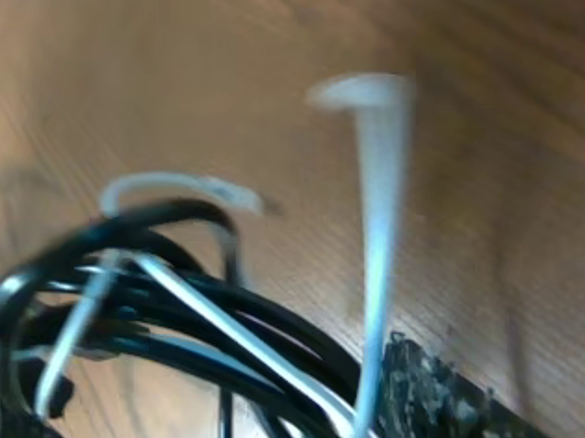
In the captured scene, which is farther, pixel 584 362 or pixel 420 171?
pixel 420 171

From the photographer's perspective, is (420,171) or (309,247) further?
(309,247)

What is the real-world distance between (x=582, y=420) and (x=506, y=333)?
37 millimetres

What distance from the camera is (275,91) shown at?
336mm

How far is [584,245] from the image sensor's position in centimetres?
25.0

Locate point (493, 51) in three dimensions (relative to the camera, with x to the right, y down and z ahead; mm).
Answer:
(85, -73, 279)

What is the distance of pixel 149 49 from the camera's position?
0.398m

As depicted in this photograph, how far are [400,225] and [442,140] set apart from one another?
0.042m

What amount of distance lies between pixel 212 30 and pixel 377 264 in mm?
185

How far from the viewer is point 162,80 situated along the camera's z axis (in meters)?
0.385

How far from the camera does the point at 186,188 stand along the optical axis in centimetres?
35.8

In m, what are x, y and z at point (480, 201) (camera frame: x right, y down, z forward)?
(0.076, -0.008, 0.271)

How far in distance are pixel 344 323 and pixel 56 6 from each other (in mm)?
361

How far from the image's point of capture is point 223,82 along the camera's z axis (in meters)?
0.357

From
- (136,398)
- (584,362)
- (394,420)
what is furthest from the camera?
(136,398)

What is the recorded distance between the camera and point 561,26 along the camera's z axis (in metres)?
0.267

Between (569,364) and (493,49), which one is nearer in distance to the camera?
(569,364)

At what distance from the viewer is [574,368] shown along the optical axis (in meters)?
0.244

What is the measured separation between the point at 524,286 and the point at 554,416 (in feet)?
0.156

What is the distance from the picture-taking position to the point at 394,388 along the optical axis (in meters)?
0.086

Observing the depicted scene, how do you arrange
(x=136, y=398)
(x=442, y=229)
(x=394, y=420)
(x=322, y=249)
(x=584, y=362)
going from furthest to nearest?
(x=136, y=398) > (x=322, y=249) > (x=442, y=229) > (x=584, y=362) > (x=394, y=420)

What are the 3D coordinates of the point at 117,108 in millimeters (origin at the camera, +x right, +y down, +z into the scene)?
(-121, -77, 405)

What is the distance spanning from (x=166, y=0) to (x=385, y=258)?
0.240m
